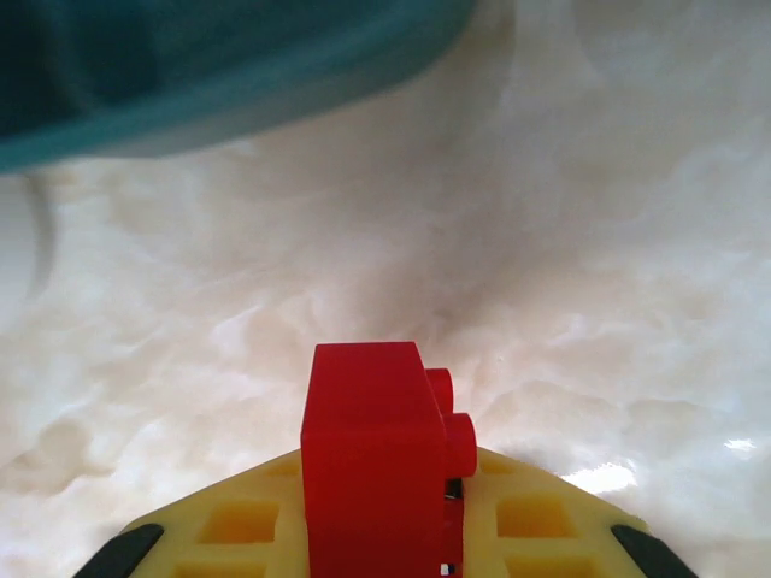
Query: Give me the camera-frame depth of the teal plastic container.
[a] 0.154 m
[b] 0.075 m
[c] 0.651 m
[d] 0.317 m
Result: [a] 0.154 m
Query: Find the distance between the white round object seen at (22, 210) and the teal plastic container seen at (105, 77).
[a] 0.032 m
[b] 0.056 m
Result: [b] 0.056 m
